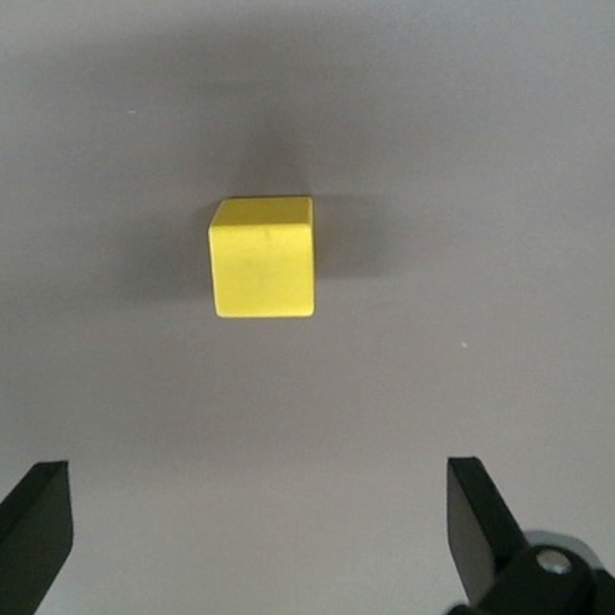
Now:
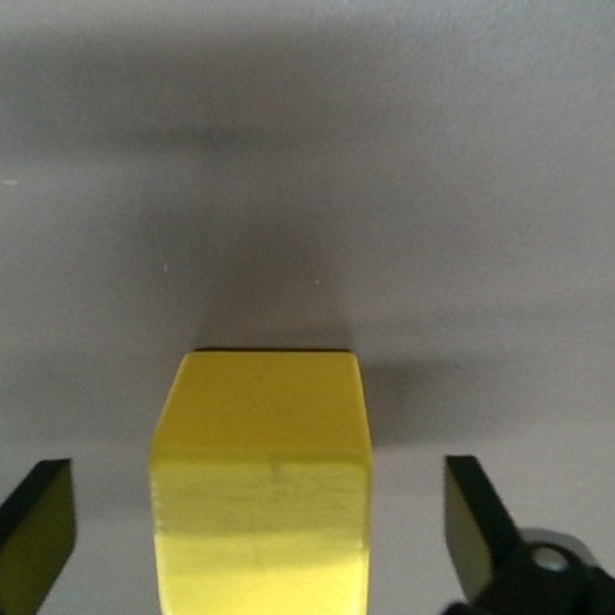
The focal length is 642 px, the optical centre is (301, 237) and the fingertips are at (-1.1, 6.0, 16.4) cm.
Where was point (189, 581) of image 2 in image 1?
[229, 294]
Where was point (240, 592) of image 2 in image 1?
[253, 299]
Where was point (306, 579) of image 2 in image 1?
[284, 291]
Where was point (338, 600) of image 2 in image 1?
[299, 302]
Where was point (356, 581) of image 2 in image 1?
[307, 291]
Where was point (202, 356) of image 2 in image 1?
[231, 200]
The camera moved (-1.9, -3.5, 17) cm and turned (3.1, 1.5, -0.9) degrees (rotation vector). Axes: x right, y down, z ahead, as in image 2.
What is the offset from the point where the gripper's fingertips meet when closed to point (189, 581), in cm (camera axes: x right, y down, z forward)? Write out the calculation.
In image 1: (229, 294)
Lens distortion: small
With the camera's turn undone = (229, 294) rotated by (-3.1, -1.5, 0.9) degrees = (210, 328)
Parallax in y = 328 − 581 = -253 px
Pixels from centre = 328 − 237 = 91 px
Depth = (focal length × move down − pixels from centre × move ahead) ÷ parallax = (642 × (-3.5) − 91 × 17) ÷ (-253) = (-2247 − 1547) ÷ (-253) = -3794 ÷ (-253) = 15.0 cm
Right of the camera = (x − centre x) × depth ÷ focal length = (189 − 301) × 15.0 ÷ 642 = -2.6 cm
Down from the camera = (y − centre y) × depth ÷ focal length = (581 − 237) × 15.0 ÷ 642 = 8.0 cm
From the fingertips = (right, down, depth) − fingertips = (-2.6, 8.0, 15.0) − (-1.1, 6.0, 16.4) = (-1.5, 2.0, -1.4) cm
Would closing now pinch that exact spot? no
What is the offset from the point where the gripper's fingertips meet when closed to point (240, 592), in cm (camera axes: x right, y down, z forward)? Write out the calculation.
In image 1: (253, 299)
Lens distortion: small
With the camera's turn undone = (253, 299) rotated by (-3.1, -1.5, 0.9) degrees = (234, 334)
Parallax in y = 334 − 592 = -258 px
Pixels from centre = 334 − 237 = 97 px
Depth = (focal length × move down − pixels from centre × move ahead) ÷ parallax = (642 × (-3.5) − 97 × 17) ÷ (-258) = (-2247 − 1649) ÷ (-258) = -3896 ÷ (-258) = 15.1 cm
Right of the camera = (x − centre x) × depth ÷ focal length = (240 − 301) × 15.1 ÷ 642 = -1.4 cm
Down from the camera = (y − centre y) × depth ÷ focal length = (592 − 237) × 15.1 ÷ 642 = 8.3 cm
From the fingertips = (right, down, depth) − fingertips = (-1.4, 8.3, 15.1) − (-1.1, 6.0, 16.4) = (-0.3, 2.3, -1.3) cm
Would closing now pinch that exact spot? no
